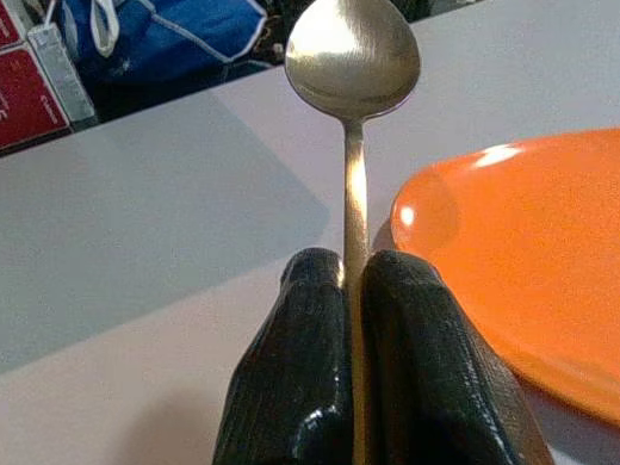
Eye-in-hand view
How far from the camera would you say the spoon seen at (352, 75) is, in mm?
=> 141 millimeters
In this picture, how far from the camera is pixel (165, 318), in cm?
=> 26.7 centimeters
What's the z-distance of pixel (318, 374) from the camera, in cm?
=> 6.1 centimeters
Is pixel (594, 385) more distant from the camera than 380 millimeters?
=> No
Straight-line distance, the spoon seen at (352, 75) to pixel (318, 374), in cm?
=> 10.3 centimeters
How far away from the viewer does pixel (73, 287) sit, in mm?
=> 311 millimeters
